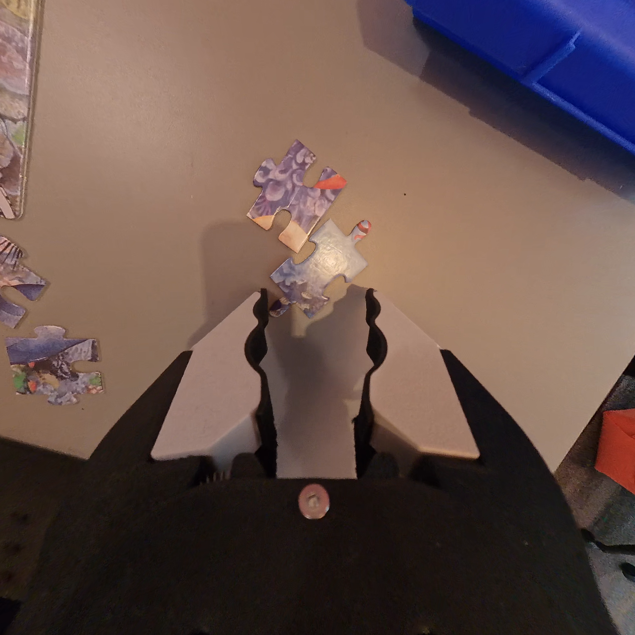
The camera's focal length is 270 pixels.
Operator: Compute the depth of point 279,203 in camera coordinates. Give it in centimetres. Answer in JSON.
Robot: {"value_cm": 14.4}
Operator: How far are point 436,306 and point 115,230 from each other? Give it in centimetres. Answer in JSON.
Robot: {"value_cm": 18.6}
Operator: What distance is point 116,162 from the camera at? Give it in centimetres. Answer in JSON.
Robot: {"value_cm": 13.4}
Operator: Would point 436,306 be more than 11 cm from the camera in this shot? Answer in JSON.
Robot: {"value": true}
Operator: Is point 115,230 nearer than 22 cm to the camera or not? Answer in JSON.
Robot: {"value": true}
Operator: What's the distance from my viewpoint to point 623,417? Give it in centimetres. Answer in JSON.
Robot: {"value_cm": 106.9}
